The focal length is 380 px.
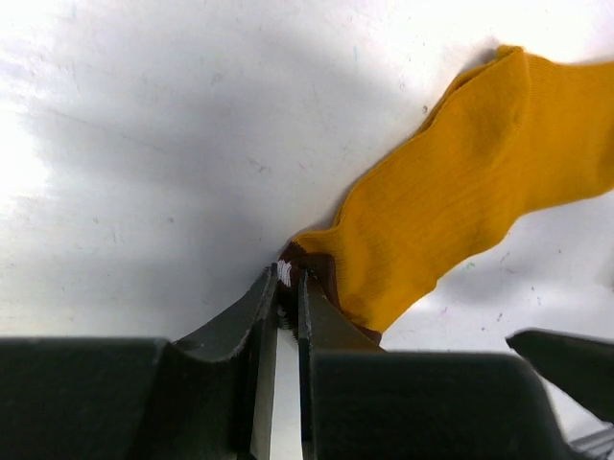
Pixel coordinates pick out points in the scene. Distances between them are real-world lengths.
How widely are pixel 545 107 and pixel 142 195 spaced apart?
186 millimetres

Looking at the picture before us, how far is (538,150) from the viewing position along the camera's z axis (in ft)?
0.623

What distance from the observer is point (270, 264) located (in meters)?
0.152

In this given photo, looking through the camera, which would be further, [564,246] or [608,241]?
[608,241]

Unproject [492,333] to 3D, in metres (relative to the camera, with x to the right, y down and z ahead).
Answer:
(0.132, 0.071, 0.262)

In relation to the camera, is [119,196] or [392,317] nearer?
[119,196]

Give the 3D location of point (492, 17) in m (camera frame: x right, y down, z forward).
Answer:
(0.078, -0.090, 0.155)

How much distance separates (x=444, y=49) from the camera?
150 millimetres

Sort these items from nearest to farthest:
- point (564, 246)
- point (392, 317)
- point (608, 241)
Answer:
point (392, 317), point (564, 246), point (608, 241)

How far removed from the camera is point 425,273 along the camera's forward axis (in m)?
0.188

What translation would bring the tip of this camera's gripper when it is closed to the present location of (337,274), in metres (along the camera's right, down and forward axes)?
(0.019, 0.000, 0.012)

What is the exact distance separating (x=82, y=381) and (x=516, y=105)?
0.591 feet

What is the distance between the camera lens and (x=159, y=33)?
10.4 cm

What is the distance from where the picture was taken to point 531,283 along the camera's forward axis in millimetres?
260

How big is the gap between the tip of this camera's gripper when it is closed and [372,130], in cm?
6.7

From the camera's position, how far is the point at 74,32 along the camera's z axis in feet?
0.313

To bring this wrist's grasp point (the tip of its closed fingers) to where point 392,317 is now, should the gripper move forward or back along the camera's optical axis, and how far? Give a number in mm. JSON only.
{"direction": "forward", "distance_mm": 39}

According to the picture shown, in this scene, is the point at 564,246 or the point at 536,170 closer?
the point at 536,170

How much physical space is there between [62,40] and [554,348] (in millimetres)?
189

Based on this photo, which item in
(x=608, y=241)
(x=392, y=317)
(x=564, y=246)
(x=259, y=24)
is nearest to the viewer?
(x=259, y=24)

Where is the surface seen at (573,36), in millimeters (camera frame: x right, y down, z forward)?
(132, -96, 183)

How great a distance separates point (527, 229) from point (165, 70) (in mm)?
221

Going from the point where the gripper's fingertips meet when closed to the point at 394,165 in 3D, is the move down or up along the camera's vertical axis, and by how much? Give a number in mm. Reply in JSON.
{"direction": "up", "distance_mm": 46}

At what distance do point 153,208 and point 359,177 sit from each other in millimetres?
81

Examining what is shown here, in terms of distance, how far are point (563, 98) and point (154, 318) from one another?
0.212 metres

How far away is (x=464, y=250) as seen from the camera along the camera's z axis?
19.1 cm

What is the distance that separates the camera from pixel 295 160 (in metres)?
0.139
